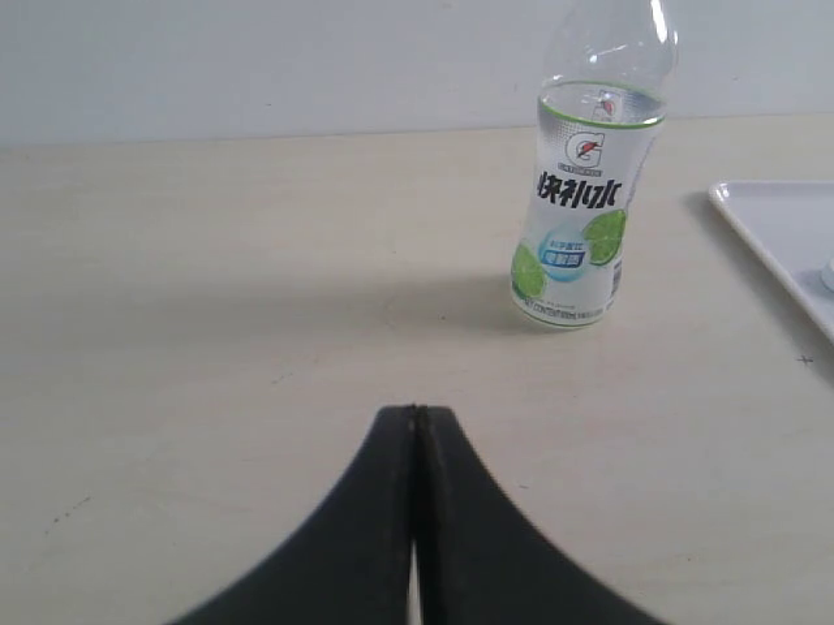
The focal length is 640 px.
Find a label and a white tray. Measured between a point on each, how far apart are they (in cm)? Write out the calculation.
Label: pixel (568, 254), depth: about 38.2 cm
White tray: pixel (783, 218), depth: about 53.4 cm
Gap in the image plane: about 21.6 cm
Depth gap = 53.4 - 38.2 = 15.2 cm
Straight-line distance = sqrt(gap in the image plane^2 + depth gap^2) = sqrt(21.6^2 + 15.2^2) = 26.4 cm
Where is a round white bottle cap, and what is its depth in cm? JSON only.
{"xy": [826, 274], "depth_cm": 46.0}
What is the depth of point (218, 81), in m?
0.600
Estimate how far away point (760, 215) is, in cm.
53.7
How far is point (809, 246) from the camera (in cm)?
50.0
